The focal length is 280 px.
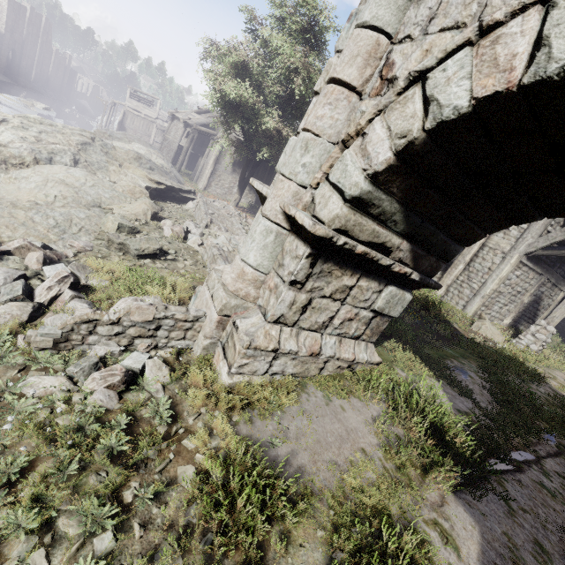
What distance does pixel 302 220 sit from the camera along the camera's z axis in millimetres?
3385

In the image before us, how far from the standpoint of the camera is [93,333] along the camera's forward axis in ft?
12.7

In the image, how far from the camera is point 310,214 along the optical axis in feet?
12.3

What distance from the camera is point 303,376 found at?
4680mm

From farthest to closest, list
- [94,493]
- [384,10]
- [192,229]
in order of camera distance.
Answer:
[192,229] → [384,10] → [94,493]

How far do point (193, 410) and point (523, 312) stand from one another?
52.5 ft

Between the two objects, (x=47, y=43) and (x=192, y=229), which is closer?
(x=192, y=229)

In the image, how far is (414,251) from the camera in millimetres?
4184

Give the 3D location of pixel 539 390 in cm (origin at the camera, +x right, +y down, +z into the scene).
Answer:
(631, 265, 693)

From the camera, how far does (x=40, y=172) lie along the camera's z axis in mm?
10570

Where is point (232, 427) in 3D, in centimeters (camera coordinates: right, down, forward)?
(-62, 181, 352)

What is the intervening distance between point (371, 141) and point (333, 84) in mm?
1109

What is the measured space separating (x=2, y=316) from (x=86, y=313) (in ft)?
4.93

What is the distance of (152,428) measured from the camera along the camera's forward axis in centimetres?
324

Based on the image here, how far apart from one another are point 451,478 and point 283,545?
2.55 metres

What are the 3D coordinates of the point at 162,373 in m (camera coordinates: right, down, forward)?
(-1.64, 1.25, 3.87)

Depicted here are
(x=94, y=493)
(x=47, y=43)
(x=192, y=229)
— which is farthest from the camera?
(x=47, y=43)

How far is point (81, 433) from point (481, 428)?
5800 mm

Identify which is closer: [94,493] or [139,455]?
[94,493]

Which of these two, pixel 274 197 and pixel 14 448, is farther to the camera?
pixel 274 197

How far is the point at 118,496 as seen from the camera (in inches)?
101

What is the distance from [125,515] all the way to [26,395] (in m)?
1.82

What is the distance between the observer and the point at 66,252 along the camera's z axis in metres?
6.48
